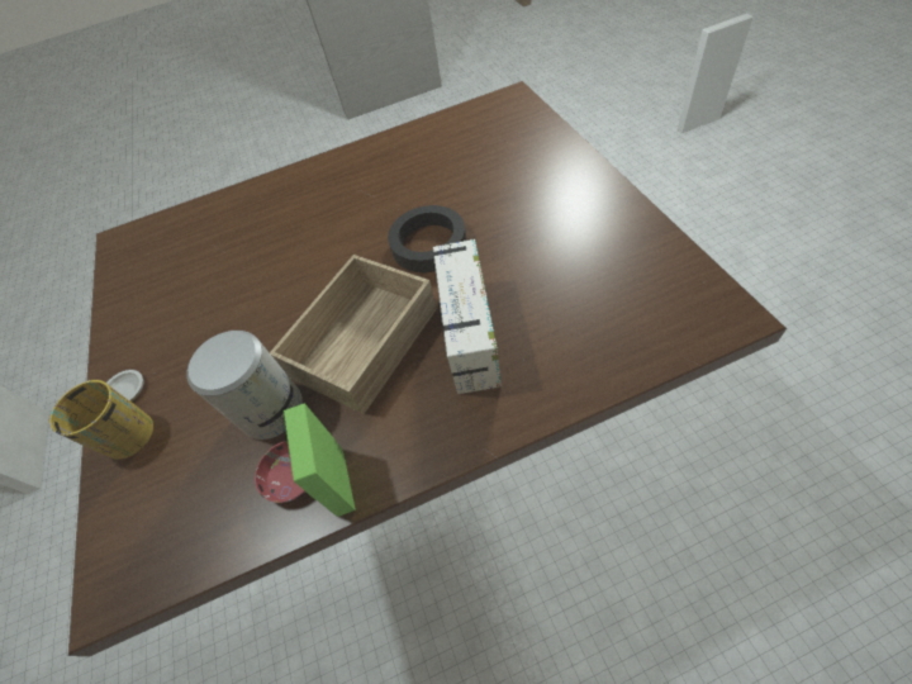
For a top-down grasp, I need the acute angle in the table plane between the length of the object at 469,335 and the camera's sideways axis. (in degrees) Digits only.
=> 83
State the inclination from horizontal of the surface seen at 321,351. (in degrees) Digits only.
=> 1
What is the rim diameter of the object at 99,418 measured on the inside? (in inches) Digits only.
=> 2
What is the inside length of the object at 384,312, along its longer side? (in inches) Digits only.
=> 6
